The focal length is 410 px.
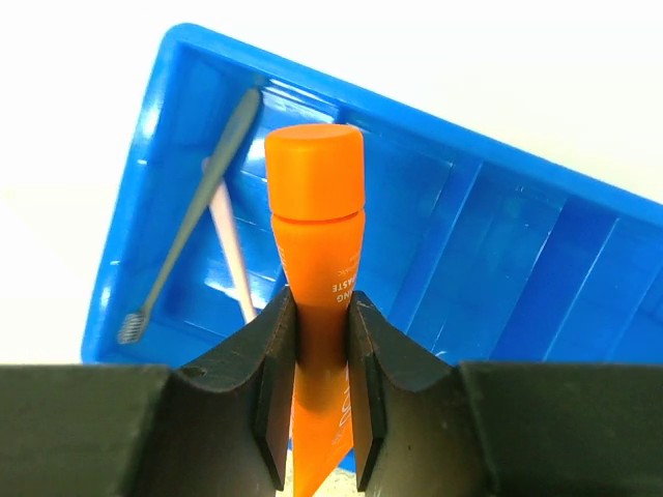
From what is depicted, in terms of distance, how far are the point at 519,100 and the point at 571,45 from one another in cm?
4.6

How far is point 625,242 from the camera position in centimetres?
28.0

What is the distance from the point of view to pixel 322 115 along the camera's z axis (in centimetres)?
27.3

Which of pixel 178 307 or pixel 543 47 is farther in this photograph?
pixel 178 307

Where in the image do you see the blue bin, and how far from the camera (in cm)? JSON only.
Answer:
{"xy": [497, 249], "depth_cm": 28.5}

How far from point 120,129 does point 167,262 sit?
0.345 feet

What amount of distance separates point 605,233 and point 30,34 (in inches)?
15.25

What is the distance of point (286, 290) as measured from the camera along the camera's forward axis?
0.458 feet

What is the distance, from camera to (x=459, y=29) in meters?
0.26

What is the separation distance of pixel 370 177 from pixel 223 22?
0.466 ft

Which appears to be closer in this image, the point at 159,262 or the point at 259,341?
the point at 259,341

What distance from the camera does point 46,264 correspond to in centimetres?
31.0

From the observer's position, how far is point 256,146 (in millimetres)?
278

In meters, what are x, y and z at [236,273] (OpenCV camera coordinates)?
(-0.057, 0.016, 0.251)

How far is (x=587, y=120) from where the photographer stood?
0.883 ft

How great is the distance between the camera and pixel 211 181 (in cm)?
26.3

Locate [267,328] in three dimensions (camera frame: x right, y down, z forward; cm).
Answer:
(-1.5, 2.1, 10.2)

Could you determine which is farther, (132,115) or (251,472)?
(132,115)

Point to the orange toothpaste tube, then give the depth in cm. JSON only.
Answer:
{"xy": [314, 198], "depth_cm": 10.8}
